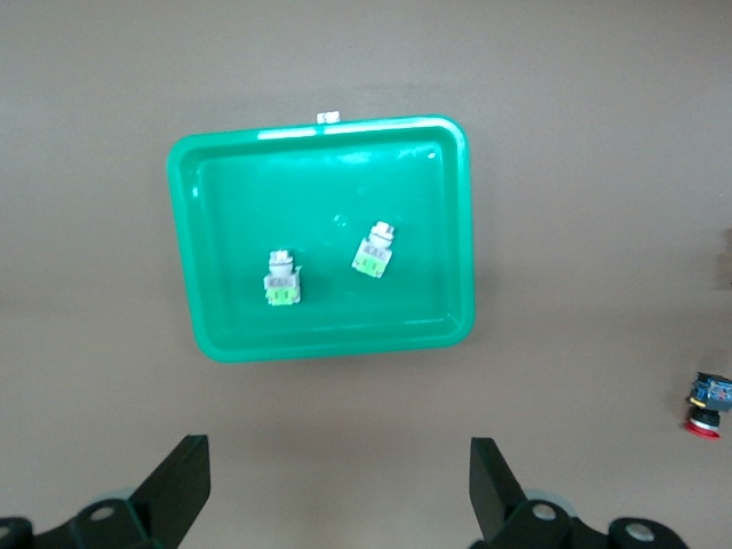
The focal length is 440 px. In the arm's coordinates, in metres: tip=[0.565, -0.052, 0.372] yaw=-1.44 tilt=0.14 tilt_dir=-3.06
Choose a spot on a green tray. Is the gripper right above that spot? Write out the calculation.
Green tray: pixel (301, 189)
Going straight down, the gripper lands at: (362, 261)
Gap right in the image ≈ -0.071 m
Gap up in the image ≈ 0.084 m
Image right, in the arm's axes = (cos(yaw), sin(yaw)) = (cos(-1.44), sin(-1.44)) = (0.130, -0.991)
Image up, in the arm's axes = (-sin(yaw), cos(yaw)) = (0.991, 0.130)
Move = gap right × image right + gap up × image up = -0.071 × (0.130, -0.991) + 0.084 × (0.991, 0.130) = (0.074, 0.081) m
Target = tip + move = (0.565, -0.052) + (0.074, 0.081) = (0.639, 0.029) m
Length of the move = √(0.074² + 0.081²) = 0.110 m
Lined up (within 0.02 m)? 0.110 ≥ 0.02, so no
